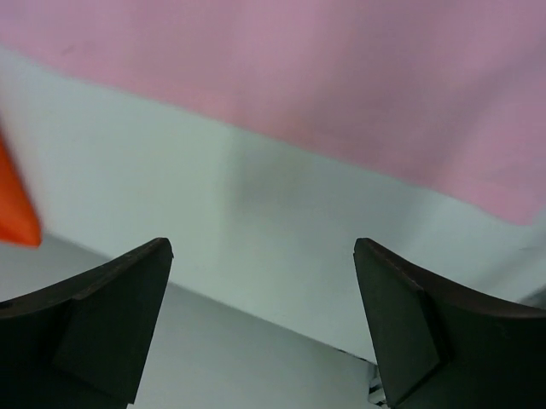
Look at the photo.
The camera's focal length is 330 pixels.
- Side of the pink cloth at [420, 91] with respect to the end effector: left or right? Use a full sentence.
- From the hand's current position, the pink cloth at [420, 91] is to the right.
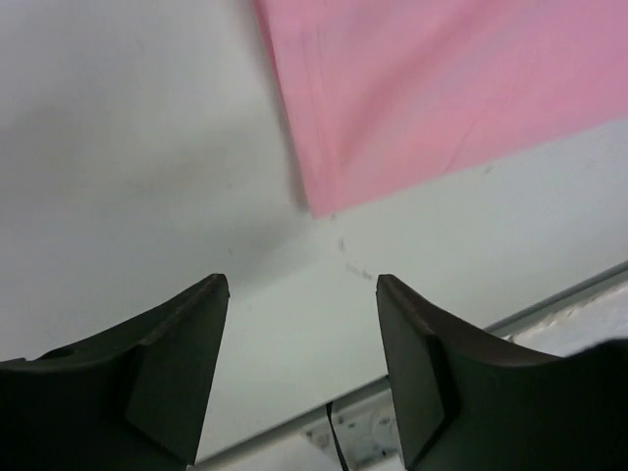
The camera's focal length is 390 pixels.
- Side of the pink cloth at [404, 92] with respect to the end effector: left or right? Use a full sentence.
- From the hand's current position, the pink cloth at [404, 92] is to the right.
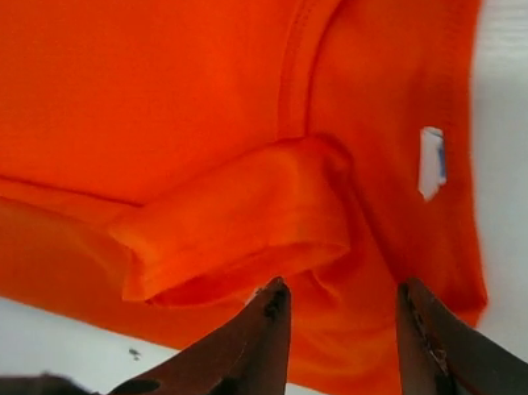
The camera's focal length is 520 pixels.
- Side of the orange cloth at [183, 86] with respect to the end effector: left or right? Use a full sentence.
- From the hand's current position, the orange cloth at [183, 86] is to the left.
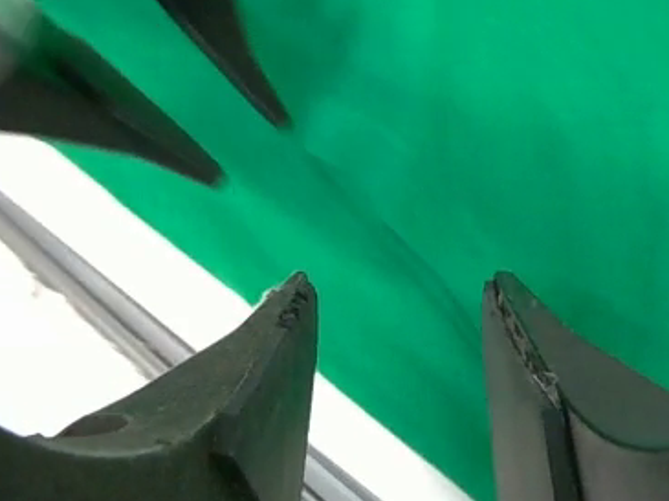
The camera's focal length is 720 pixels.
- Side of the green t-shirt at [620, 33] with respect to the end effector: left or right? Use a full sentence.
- From the hand's current position, the green t-shirt at [620, 33] is to the right.
